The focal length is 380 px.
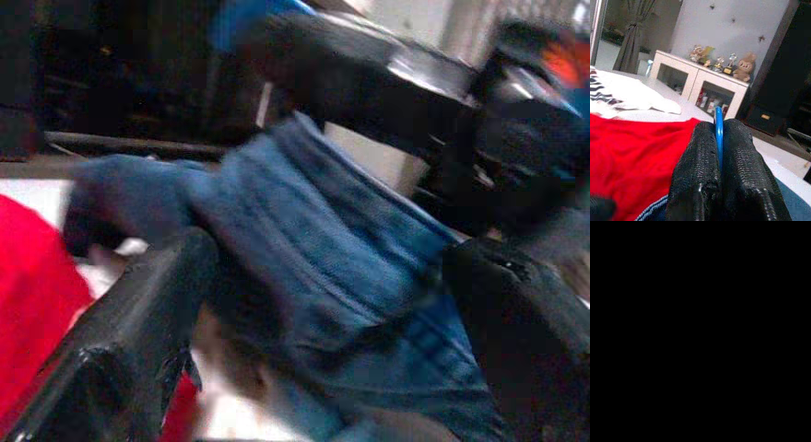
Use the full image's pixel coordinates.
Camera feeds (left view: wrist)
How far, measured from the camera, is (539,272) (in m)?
0.072

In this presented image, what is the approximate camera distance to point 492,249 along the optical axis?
0.085 metres

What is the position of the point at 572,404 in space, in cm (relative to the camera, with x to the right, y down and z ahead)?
(4.4, 3.0, 6.1)

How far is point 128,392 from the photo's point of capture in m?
0.060

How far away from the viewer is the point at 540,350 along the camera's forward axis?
0.215 feet

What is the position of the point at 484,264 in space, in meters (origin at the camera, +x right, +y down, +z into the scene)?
(0.041, 0.009, 0.082)

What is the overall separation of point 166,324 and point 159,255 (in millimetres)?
16

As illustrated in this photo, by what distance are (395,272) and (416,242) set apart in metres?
0.010

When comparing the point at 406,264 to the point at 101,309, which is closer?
the point at 101,309

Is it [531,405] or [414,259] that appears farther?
[414,259]

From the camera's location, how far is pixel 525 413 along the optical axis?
68mm

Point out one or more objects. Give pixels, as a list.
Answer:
- denim (313, 267)

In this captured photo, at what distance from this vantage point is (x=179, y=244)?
0.282ft

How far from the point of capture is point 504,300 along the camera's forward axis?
75mm

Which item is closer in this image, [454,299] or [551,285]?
[551,285]

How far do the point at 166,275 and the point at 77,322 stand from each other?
1.7cm

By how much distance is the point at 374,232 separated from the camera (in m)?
0.112

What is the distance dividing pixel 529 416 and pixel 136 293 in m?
0.073
